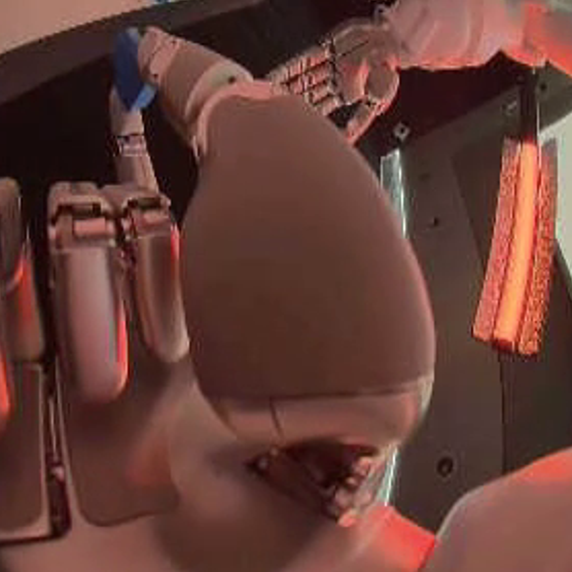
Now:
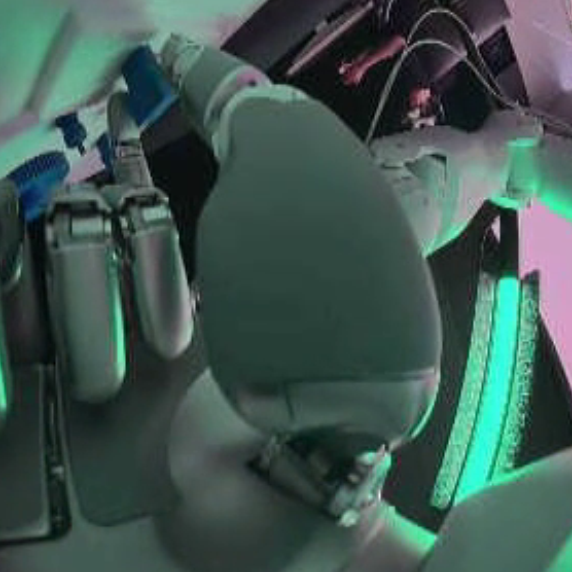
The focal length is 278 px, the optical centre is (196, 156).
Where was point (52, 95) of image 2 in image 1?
out of view
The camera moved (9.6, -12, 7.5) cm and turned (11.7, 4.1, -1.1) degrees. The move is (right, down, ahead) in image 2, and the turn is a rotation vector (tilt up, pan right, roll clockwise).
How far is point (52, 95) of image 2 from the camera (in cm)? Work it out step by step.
In image 1: out of view, so can't triangulate
Estimated depth ≈ 10.9 cm
